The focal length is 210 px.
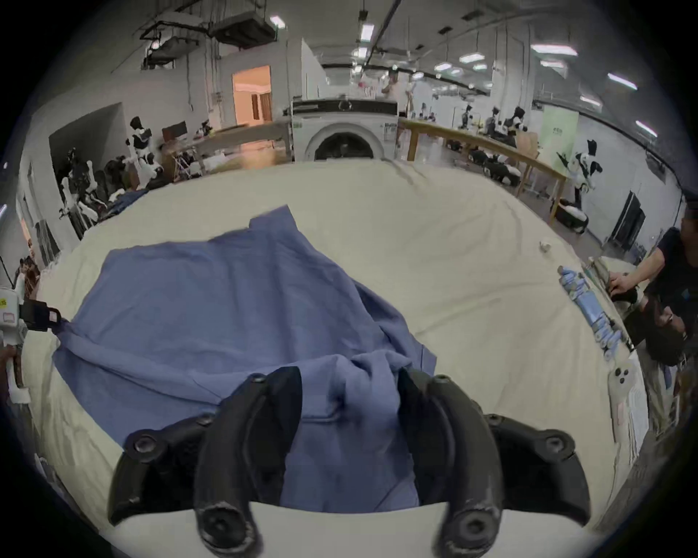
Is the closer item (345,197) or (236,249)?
(236,249)

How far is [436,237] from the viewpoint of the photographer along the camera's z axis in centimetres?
32.2

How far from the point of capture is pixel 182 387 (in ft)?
0.359

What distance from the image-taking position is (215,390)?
112mm

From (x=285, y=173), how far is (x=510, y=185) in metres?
4.101

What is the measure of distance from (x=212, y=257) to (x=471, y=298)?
36.0 cm

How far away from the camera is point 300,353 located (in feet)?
0.542

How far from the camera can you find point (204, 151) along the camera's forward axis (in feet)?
3.507

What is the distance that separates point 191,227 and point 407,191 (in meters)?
0.505

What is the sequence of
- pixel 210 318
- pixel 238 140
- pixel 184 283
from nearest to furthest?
pixel 210 318
pixel 184 283
pixel 238 140

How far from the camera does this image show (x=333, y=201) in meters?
0.408

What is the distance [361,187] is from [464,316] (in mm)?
383

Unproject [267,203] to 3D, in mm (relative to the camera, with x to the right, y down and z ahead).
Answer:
(-180, -168, 415)

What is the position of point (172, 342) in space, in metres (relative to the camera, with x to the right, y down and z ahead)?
(-0.199, 0.072, 0.170)

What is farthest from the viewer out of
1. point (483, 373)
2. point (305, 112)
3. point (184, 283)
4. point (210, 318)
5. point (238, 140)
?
point (238, 140)

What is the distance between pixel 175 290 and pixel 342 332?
24.0cm

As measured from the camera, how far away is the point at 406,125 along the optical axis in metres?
0.918

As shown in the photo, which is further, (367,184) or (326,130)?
(326,130)

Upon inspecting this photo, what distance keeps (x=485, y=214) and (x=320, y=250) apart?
40.3 cm

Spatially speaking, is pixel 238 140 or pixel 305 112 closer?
pixel 305 112

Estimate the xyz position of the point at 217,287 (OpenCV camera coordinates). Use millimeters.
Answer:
(-164, 10, 224)

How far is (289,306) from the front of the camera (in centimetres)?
19.1

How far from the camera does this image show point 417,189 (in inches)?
18.77
